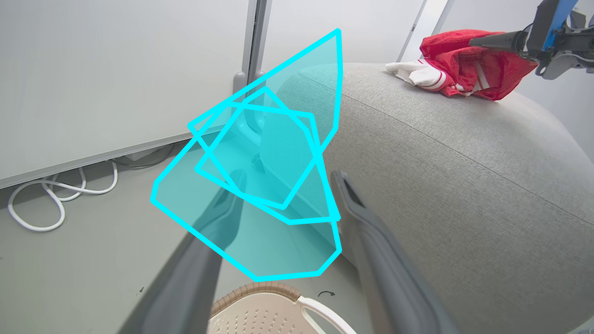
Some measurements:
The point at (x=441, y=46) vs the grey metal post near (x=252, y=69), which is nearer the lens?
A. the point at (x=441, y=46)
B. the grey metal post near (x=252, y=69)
A. the point at (x=441, y=46)
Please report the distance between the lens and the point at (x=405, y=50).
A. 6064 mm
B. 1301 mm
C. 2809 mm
B. 1301 mm
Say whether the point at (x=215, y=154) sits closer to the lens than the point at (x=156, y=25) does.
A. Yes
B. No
B. No
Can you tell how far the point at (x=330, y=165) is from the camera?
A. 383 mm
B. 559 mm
A. 383 mm
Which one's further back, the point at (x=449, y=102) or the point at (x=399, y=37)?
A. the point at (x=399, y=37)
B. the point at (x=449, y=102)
A. the point at (x=399, y=37)
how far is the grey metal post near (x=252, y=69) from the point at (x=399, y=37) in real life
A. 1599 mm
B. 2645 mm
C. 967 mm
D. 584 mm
C. 967 mm
